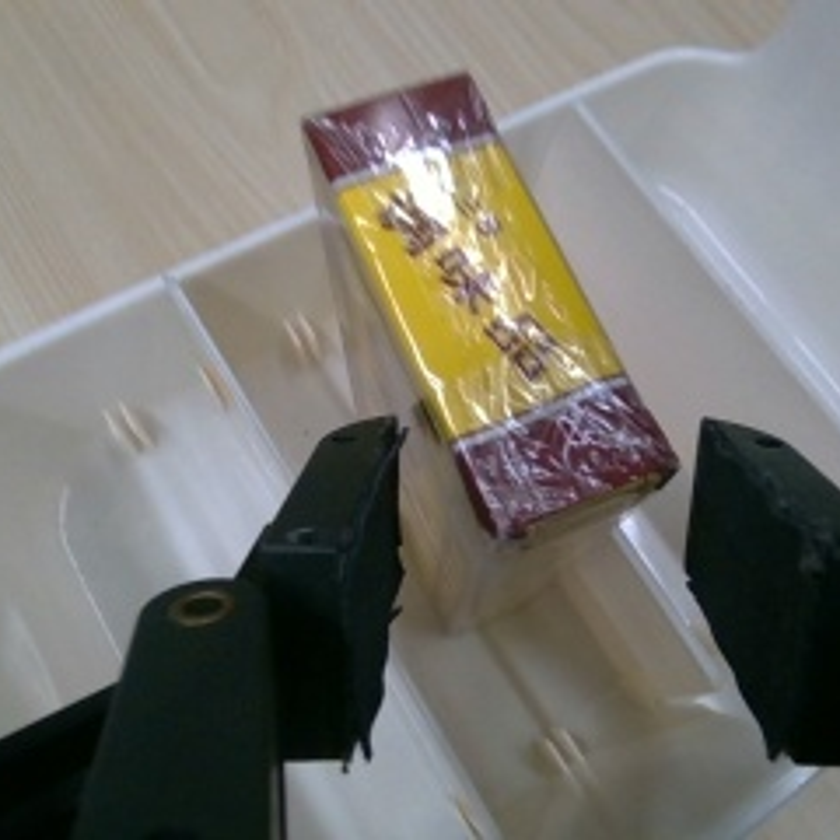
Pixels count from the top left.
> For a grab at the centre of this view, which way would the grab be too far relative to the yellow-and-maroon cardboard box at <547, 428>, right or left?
left
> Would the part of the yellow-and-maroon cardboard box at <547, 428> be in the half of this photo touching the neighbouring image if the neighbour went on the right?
yes
